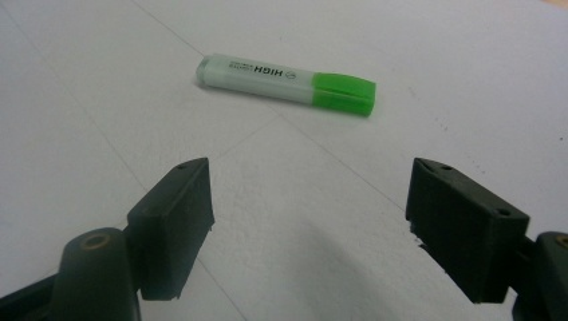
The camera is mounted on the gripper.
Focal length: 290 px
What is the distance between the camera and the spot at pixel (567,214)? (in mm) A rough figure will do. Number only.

156

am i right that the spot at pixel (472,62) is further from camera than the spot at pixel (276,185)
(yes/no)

Yes.

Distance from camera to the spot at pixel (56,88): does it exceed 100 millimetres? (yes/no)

Yes.

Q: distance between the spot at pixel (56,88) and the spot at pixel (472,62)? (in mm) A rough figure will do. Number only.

312

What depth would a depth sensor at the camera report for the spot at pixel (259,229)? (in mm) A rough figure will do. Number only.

147

